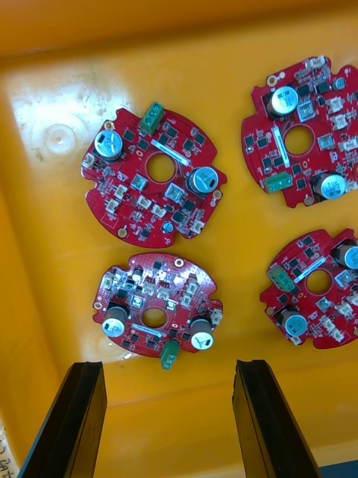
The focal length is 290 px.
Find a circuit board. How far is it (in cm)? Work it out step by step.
Position in the image: (328, 108)
Edges: (299, 63), (299, 202)
Apparent span = 202 - 63 = 139 px
True span ≈ 8.9 cm
Depth = focal length × true span / apparent span = 290 × 8.9 / 139 = 18.6 cm
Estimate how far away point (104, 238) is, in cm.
21.0
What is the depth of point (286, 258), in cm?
21.9
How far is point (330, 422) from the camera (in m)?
0.197
